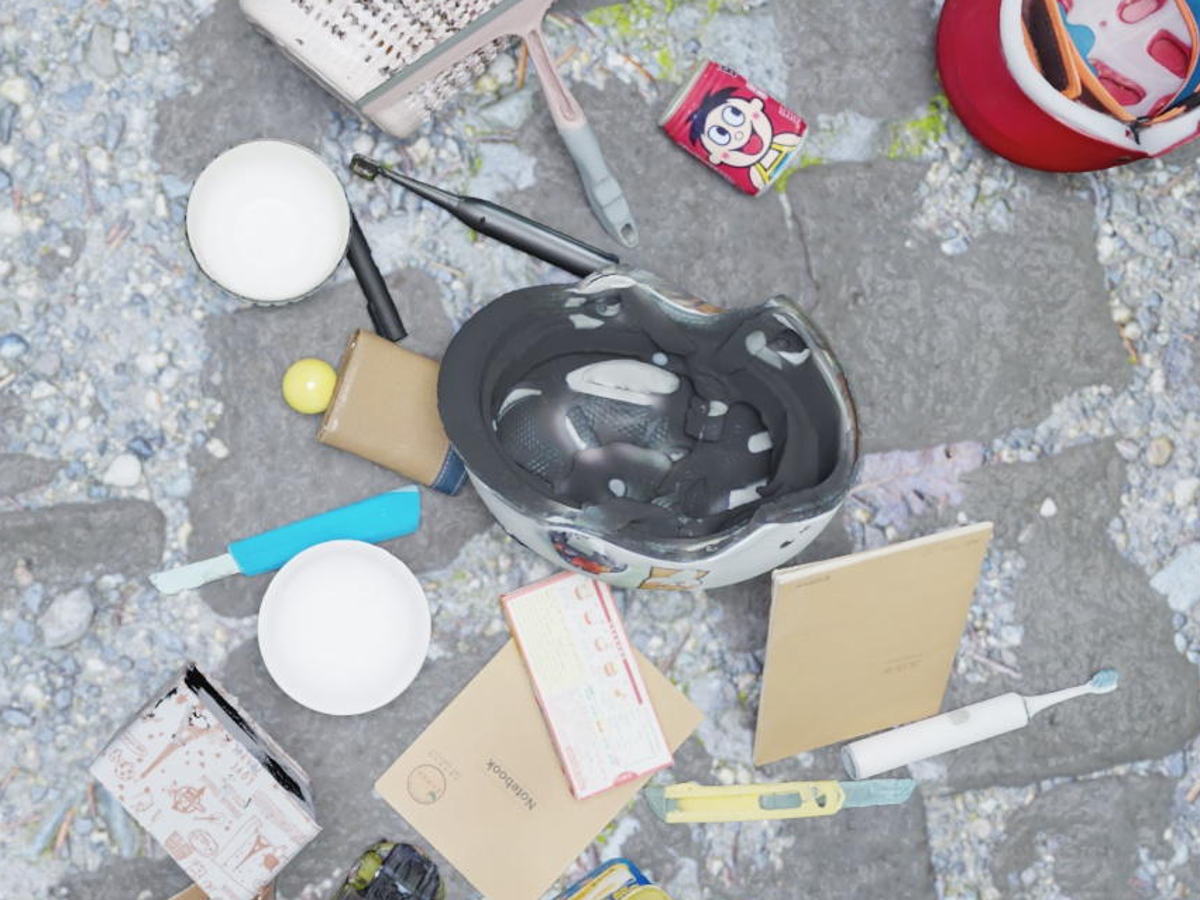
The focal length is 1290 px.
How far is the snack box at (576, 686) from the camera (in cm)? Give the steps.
Opposite edges: (547, 578), (626, 783)
Real size parallel to the image plane ≈ 15.9 cm
Size in pixels = √((626 − 547)² + (783 − 578)²) = 220 px
Depth = focal length × real size ÷ size in pixels = 1290 × 15.9 ÷ 220 = 93.2 cm
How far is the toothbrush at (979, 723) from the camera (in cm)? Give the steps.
Opposite edges: (843, 765), (1119, 675)
Real size parallel to the image plane ≈ 21.7 cm
Size in pixels = √((1119 − 843)² + (765 − 675)²) = 290 px
Depth = focal length × real size ÷ size in pixels = 1290 × 21.7 ÷ 290 = 96.5 cm
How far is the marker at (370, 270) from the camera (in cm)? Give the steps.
Opposite edges: (351, 214), (403, 340)
Real size parallel to the image plane ≈ 10.0 cm
Size in pixels = √((403 − 351)² + (340 − 214)²) = 136 px
Depth = focal length × real size ÷ size in pixels = 1290 × 10.0 ÷ 136 = 94.9 cm
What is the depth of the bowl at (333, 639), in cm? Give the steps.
Opposite edges: (341, 540), (341, 716)
Real size parallel to the image plane ≈ 12.4 cm
Size in pixels = 716 − 540 = 176 px
Depth = focal length × real size ÷ size in pixels = 1290 × 12.4 ÷ 176 = 90.9 cm
